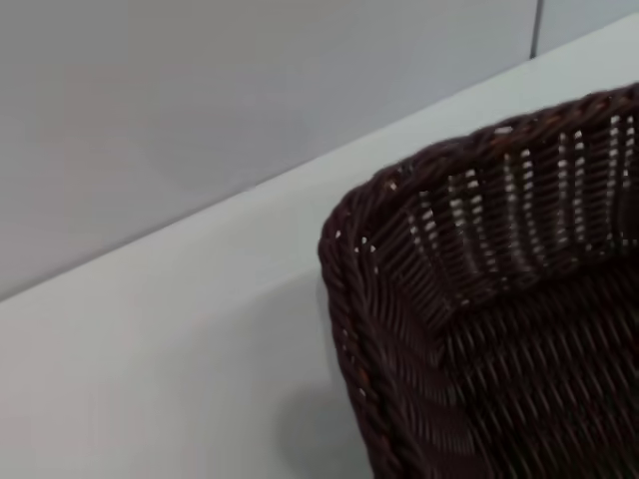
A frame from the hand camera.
1. How far is point [139, 25] from me, looking through this camera?
[A] 18.7 cm
[B] 34.1 cm
[C] 10.2 cm
[D] 5.6 cm
[B]
2. What distance separates point [105, 327] from the camera?
[A] 120.5 cm
[B] 45.1 cm
[C] 73.8 cm
[B]
3. From where this photo was taken, how far away is point [159, 43]?
[A] 16.7 cm
[B] 7.9 cm
[C] 35.3 cm
[D] 3.8 cm
[C]
4. What is the distance between point [283, 277] and point [105, 327], measured point to point?
[A] 13.6 cm
[B] 6.6 cm
[A]
5. Camera-to-point [99, 180] range?
[A] 40.8 cm
[B] 18.7 cm
[A]
6. Report the point-to-point distance between point [139, 25] and point [159, 43].
1.6 cm.
